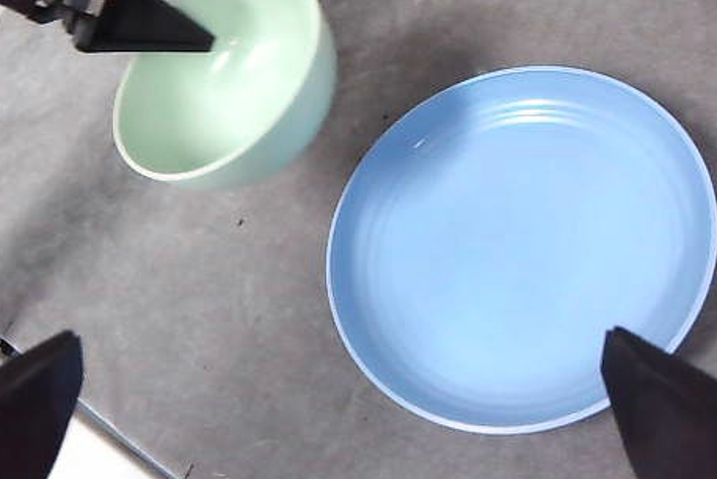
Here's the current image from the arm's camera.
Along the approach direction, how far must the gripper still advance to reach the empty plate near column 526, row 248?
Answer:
23 cm
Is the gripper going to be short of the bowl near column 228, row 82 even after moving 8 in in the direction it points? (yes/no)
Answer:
yes
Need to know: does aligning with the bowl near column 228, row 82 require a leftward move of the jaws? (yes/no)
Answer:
yes
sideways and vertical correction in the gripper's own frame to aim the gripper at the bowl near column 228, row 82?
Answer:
7 cm to the left; 3 cm down
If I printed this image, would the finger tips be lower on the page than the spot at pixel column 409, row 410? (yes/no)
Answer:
no
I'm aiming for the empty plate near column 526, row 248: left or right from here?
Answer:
right
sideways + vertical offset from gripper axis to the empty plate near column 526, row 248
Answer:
10 cm to the right; 9 cm down
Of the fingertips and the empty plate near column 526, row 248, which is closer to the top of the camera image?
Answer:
the empty plate near column 526, row 248
